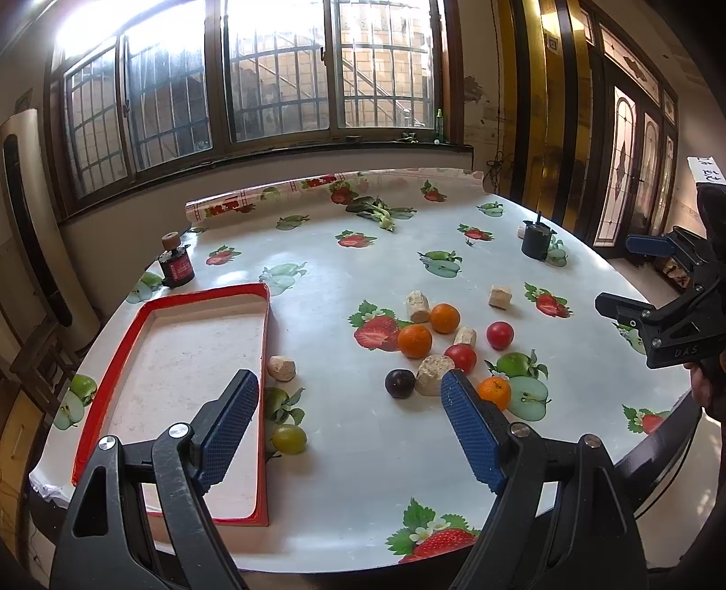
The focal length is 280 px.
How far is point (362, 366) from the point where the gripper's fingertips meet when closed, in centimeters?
15.4

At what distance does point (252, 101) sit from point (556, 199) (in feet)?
5.869

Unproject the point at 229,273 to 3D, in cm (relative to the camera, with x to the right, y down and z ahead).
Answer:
(-20.7, -4.2, 45.4)

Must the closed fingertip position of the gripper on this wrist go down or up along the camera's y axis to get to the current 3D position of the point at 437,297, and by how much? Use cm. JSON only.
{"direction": "up", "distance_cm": 3.5}

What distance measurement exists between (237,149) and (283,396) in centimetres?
149.8

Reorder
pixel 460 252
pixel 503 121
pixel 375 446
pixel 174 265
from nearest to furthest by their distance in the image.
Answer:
1. pixel 375 446
2. pixel 174 265
3. pixel 460 252
4. pixel 503 121

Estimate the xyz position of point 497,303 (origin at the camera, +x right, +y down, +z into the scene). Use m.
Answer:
(0.199, 0.008, 0.337)

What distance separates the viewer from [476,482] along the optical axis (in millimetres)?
169

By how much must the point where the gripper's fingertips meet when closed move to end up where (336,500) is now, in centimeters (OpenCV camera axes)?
(-0.9, 11.7, 3.9)

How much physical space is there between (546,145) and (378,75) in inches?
39.61

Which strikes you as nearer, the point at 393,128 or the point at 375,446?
the point at 375,446

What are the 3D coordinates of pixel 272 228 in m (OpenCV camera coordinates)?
(-0.177, -0.160, 0.615)

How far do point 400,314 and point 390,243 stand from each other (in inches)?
8.09

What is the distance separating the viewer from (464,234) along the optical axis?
1.777ft

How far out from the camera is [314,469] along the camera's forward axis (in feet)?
0.631

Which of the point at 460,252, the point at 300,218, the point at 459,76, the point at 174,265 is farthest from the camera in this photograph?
the point at 459,76

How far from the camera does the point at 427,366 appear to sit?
0.793ft

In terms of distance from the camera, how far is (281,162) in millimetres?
1284

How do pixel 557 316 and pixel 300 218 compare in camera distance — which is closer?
pixel 557 316

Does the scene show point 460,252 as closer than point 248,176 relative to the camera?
Yes

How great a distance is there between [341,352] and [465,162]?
59.96 inches

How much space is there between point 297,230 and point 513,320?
1.505 feet

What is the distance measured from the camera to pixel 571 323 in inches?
11.89

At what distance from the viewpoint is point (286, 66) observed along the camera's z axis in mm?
1147

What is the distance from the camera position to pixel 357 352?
297mm

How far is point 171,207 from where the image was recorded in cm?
129.2

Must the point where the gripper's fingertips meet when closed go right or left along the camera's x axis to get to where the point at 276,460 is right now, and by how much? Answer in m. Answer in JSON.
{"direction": "left", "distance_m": 0.059}
